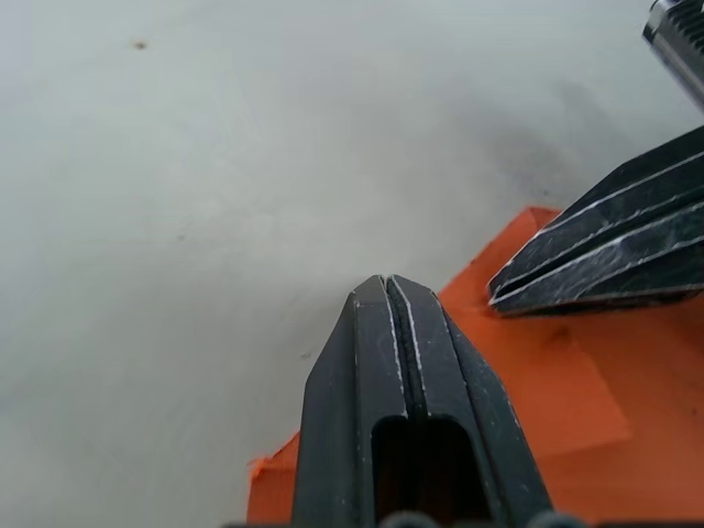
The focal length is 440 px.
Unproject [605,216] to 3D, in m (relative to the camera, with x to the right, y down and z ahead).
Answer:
(0.055, -0.010, 0.094)

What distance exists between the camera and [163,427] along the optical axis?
9.1 cm

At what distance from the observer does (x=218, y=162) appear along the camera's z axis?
0.439ft

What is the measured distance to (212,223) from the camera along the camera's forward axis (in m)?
0.121

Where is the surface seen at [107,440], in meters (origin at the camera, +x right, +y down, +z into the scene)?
(-0.051, 0.037, 0.089)

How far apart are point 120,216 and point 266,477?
81 millimetres

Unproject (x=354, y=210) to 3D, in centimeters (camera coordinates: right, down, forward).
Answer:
(0.1, -1.5, 12.8)

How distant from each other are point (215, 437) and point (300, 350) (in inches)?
1.02

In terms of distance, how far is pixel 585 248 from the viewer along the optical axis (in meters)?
0.094

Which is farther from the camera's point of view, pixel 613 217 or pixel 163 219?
pixel 163 219

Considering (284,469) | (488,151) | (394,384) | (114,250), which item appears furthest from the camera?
(488,151)

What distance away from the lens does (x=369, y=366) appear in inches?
2.52

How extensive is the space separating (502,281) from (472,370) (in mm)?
43

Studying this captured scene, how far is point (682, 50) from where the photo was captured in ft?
0.431

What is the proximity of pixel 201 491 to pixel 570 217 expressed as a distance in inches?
3.82

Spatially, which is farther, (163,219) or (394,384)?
(163,219)

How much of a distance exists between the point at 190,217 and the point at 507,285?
3.41 inches

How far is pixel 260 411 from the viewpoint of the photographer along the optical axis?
0.093m

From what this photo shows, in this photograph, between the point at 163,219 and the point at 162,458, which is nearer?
the point at 162,458

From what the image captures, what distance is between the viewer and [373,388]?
0.201 feet

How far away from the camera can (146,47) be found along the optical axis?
163 millimetres

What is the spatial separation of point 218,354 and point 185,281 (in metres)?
0.023

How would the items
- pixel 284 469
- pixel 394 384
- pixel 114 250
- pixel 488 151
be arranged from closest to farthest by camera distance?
pixel 394 384, pixel 284 469, pixel 114 250, pixel 488 151
